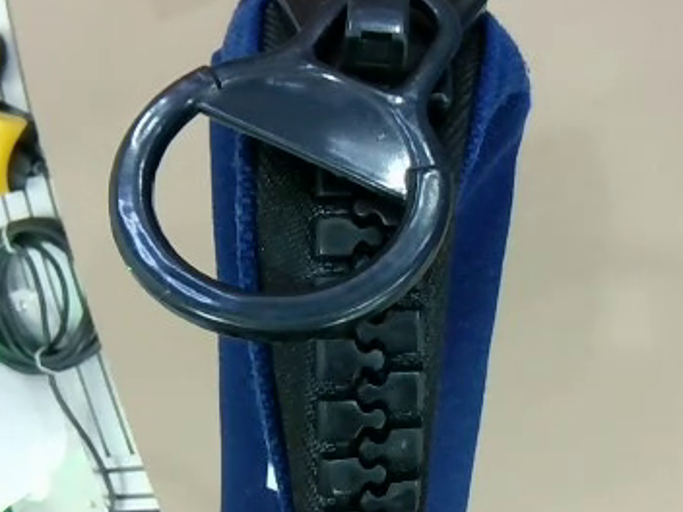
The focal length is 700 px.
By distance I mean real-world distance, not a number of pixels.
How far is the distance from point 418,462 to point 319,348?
0.020 meters

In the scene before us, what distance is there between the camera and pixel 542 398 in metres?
0.376

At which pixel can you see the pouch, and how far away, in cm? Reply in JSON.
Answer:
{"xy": [482, 222], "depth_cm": 11.9}

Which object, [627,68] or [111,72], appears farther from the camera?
[111,72]

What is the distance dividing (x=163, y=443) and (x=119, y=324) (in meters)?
0.086

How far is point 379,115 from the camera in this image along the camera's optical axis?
0.079 metres

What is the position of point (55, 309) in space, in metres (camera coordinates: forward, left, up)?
(0.613, 0.263, -0.046)

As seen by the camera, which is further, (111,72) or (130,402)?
(130,402)

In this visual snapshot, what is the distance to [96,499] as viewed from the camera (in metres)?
0.647

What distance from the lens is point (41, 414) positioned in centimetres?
61.6

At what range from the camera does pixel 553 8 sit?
0.335 meters

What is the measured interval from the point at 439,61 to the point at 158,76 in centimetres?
35.1

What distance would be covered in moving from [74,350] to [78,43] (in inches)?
11.26

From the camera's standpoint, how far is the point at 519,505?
39.3 centimetres

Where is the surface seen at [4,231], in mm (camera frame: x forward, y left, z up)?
(595, 306, 26)

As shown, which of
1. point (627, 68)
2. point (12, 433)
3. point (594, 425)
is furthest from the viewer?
point (12, 433)

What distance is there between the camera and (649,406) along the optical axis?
0.359 meters

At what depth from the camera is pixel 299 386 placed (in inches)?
3.27
